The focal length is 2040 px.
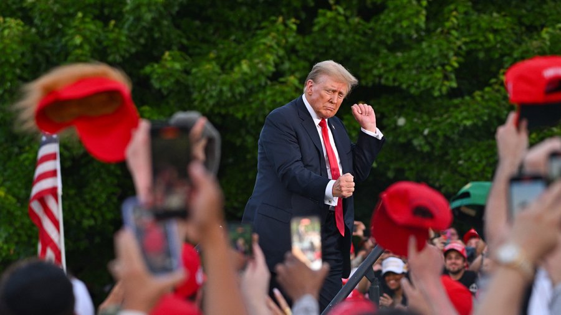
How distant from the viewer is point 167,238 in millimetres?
4543

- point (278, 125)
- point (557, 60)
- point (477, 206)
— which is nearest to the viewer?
point (557, 60)

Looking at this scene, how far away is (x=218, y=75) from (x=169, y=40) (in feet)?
5.85

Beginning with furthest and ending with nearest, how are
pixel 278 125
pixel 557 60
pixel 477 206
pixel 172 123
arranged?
pixel 278 125 → pixel 477 206 → pixel 557 60 → pixel 172 123

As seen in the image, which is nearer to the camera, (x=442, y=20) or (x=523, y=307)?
(x=523, y=307)

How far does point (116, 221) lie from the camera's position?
26.3m

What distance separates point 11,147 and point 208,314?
2077 cm

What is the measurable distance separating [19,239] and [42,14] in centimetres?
293

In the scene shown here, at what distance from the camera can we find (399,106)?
25.5 m

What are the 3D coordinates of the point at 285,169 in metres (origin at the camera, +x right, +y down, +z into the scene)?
(0.03, 0.06, 11.41)

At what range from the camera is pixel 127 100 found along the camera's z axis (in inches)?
217

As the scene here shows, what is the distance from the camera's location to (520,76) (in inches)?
248

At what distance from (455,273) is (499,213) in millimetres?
11059

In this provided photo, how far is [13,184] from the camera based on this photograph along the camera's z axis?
945 inches

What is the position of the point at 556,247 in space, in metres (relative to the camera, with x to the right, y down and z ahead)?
(0.65, 0.21, 4.77)

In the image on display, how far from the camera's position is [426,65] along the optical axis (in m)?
23.8

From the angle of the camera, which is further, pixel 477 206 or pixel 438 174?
pixel 438 174

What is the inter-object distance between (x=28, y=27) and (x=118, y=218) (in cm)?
271

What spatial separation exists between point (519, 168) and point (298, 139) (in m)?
6.09

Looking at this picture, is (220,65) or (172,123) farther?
(220,65)

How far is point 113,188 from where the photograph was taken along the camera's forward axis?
2500cm

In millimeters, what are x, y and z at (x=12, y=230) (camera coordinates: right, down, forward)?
(-3057, 829, 23250)
